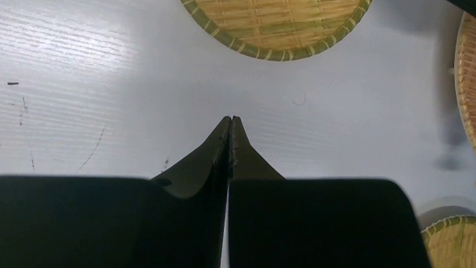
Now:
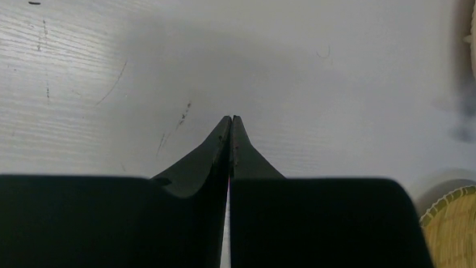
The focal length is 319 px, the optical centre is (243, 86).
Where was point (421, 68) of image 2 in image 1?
[403, 103]
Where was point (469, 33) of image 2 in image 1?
[452, 66]
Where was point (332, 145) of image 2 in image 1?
hidden
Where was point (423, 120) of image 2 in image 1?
[406, 153]
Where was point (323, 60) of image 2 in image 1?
[300, 106]
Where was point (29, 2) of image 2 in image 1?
[8, 83]
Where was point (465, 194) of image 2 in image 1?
[449, 225]
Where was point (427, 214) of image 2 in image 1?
hidden
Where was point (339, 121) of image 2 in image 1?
[318, 162]
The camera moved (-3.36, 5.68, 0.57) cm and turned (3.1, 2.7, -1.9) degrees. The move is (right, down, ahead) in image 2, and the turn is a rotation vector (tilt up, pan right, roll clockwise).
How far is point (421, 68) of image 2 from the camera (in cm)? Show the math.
Match in image 1: (403, 103)
Lens distortion: small
Corrected for the turn = (403, 103) rotated by (-3.1, -2.7, 1.9) degrees = (384, 125)
Shift in y = 125 - 68 = 57 px
Pixels from centre = 125 - 86 = 39 px
Depth = (focal length * move down - pixels from centre * move ahead) / shift = (319 * 5.68 - 39 * 0.57) / 57 = (1811.92 - 22.23) / 57 = 1789.69 / 57 = 31.4 cm
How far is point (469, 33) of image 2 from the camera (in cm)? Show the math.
Match in image 1: (452, 66)
Lens distortion: small
Corrected for the turn = (452, 66) rotated by (-3.1, -2.7, 1.9) degrees = (431, 90)
Shift in y = 90 - 33 = 57 px
Pixels from centre = 90 - 86 = 4 px
Depth = (focal length * move down - pixels from centre * move ahead) / shift = (319 * 5.68 - 4 * 0.57) / 57 = (1811.92 - 2.28) / 57 = 1809.64 / 57 = 31.7 cm
